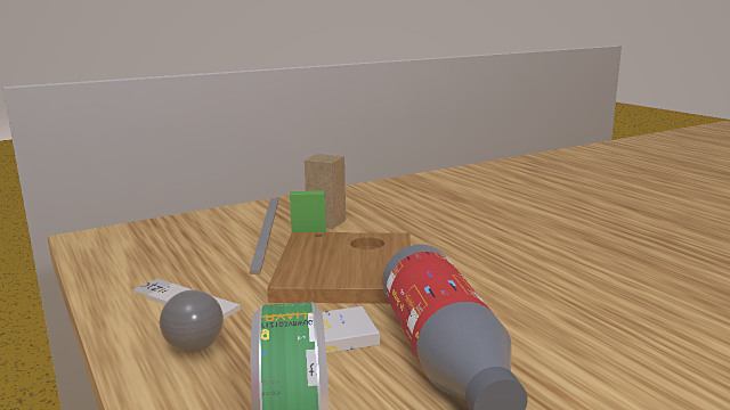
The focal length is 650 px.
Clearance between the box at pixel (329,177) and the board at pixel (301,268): 4 cm
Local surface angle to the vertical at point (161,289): 90 degrees
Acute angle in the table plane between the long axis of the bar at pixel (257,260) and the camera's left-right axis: 87 degrees
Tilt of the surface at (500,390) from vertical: 0 degrees
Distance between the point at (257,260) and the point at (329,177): 12 cm
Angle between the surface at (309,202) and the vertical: 0 degrees
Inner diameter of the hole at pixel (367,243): 3 cm
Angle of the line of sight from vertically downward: 72 degrees
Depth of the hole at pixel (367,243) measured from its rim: 1 cm
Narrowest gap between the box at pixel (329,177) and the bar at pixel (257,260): 4 cm
